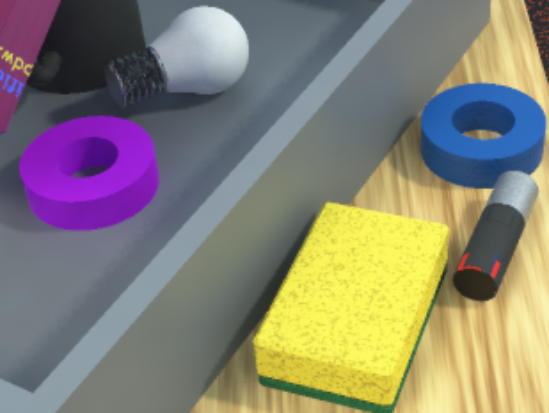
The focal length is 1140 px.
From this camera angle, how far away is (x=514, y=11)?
68.6cm

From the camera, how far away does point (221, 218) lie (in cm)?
45.6

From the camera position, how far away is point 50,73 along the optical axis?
2.044 ft

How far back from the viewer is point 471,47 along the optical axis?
2.172ft

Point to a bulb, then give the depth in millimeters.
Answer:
[183,59], 610 millimeters

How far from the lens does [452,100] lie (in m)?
0.594

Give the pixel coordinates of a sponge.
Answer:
[352,308]

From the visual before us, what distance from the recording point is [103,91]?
65.2 cm

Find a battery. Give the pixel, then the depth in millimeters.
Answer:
(496, 235), 514 millimeters

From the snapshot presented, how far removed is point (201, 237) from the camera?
1.469 feet

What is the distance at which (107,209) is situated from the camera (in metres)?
0.559
